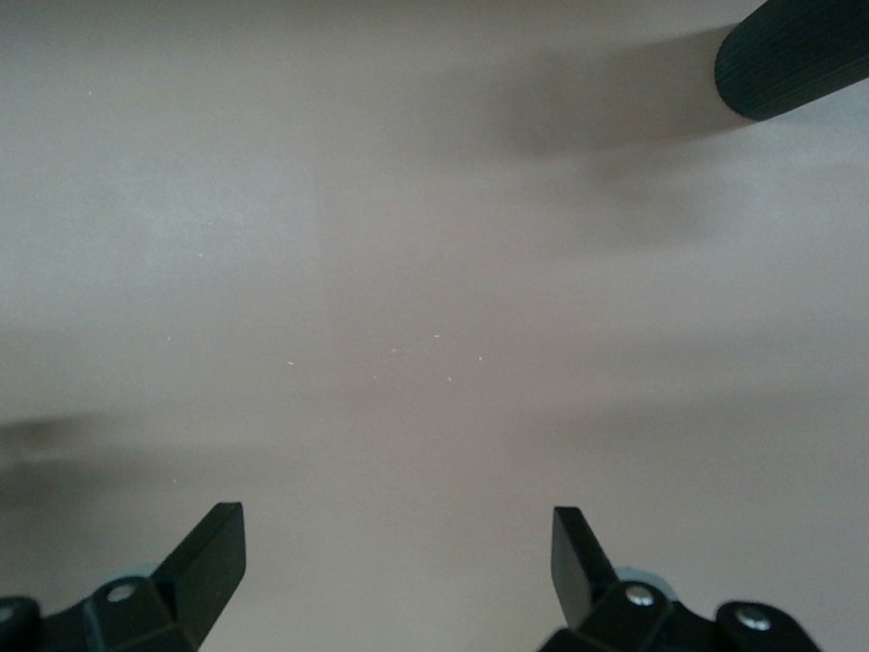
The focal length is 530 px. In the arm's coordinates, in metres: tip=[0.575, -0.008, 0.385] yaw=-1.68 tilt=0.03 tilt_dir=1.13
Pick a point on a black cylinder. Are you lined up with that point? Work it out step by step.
Black cylinder: pixel (797, 50)
Going straight down, the gripper lands at: (433, 347)
Gap right in the picture ≈ 0.262 m
Gap up in the picture ≈ 0.230 m
Picture right, in the arm's axes = (cos(yaw), sin(yaw)) = (cos(-1.68), sin(-1.68)) = (-0.109, -0.994)
Picture up, in the arm's axes = (-sin(yaw), cos(yaw)) = (0.994, -0.109)
Move = gap right × picture right + gap up × picture up = 0.262 × (-0.109, -0.994) + 0.230 × (0.994, -0.109) = (0.200, -0.285) m
Goal = tip + move = (0.575, -0.008) + (0.200, -0.285) = (0.775, -0.293) m
Length of the move = √(0.200² + (-0.285)²) = 0.348 m
Lined up (within 0.02 m)? 0.348 ≥ 0.02, so no
